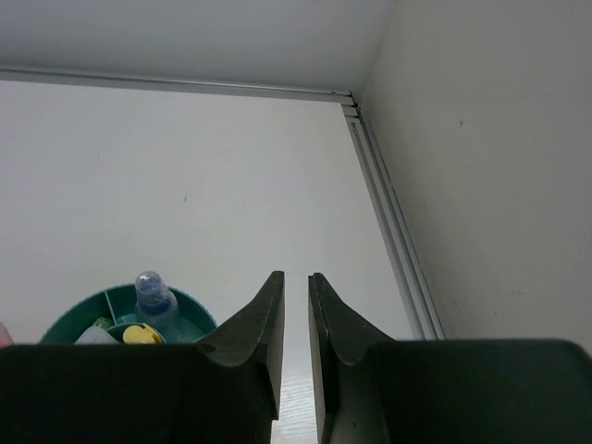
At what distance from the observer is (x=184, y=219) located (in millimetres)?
471

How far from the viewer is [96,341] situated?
25.5 cm

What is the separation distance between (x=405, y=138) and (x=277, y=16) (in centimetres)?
28.9

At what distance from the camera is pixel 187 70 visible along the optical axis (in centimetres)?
63.5

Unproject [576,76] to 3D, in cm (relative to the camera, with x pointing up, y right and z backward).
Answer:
(13.6, 24.8, -32.6)

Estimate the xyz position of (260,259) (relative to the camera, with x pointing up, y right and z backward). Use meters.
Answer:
(-0.042, -0.054, -0.466)

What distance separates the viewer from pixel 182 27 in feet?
1.888

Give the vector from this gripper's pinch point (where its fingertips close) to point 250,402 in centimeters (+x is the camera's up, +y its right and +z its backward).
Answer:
(-0.5, -0.5, 9.5)

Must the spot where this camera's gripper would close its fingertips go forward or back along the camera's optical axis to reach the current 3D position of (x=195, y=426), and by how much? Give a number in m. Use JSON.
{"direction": "back", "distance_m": 0.112}

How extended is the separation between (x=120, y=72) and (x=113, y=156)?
0.207m

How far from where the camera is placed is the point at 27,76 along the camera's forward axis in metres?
0.559

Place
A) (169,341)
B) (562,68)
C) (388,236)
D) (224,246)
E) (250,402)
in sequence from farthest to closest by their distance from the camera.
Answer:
(388,236)
(224,246)
(562,68)
(169,341)
(250,402)

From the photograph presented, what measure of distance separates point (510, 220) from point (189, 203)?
0.391m

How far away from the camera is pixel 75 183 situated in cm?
46.2

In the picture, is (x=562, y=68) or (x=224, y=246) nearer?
(x=562, y=68)

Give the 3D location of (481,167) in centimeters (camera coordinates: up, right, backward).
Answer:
(7.1, 21.6, -43.7)

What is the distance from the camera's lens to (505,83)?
40.0cm

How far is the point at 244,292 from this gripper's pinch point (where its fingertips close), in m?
0.301

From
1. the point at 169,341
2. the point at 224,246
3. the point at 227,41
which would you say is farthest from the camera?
the point at 227,41

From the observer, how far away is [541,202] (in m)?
0.362

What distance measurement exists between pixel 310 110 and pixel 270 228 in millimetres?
262

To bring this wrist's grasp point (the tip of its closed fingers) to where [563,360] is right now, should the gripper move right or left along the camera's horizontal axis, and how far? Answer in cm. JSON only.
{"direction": "right", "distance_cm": 2.7}

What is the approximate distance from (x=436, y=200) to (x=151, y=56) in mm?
516

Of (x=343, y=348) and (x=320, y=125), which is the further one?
(x=320, y=125)

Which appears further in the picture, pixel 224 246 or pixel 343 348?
pixel 224 246

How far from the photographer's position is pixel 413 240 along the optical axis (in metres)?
0.571

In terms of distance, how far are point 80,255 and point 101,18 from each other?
375mm
